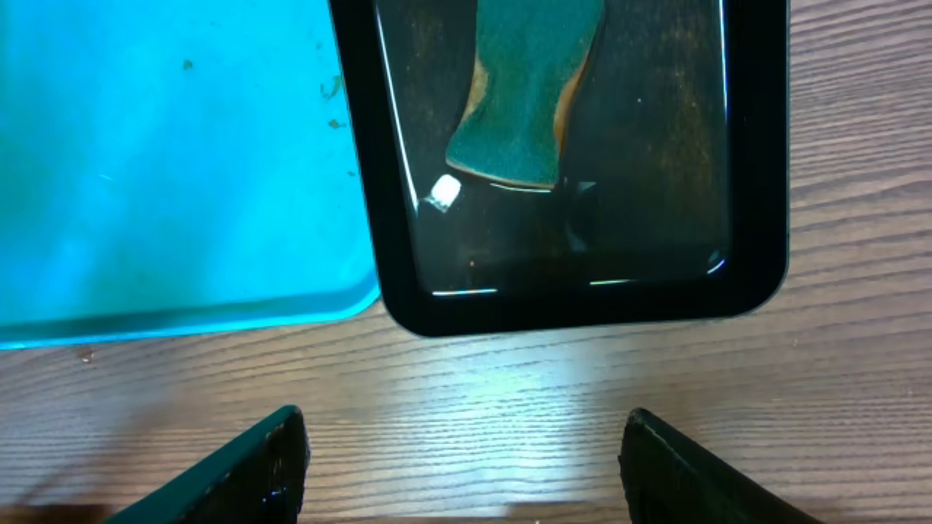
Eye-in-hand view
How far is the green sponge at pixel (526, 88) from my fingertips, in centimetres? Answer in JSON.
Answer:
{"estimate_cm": 17.1}
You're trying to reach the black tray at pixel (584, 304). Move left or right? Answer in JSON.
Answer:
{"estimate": "right"}
